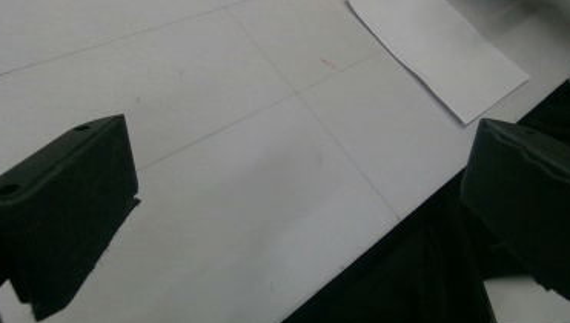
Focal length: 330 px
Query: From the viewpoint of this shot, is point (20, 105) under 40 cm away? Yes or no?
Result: Yes
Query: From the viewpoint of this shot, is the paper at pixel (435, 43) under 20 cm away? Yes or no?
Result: No
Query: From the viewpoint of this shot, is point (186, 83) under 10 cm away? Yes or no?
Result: No
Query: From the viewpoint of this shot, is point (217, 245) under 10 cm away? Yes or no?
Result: No
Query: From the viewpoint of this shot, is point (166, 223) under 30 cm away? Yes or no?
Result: Yes
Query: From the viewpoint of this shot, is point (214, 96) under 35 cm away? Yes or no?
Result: Yes
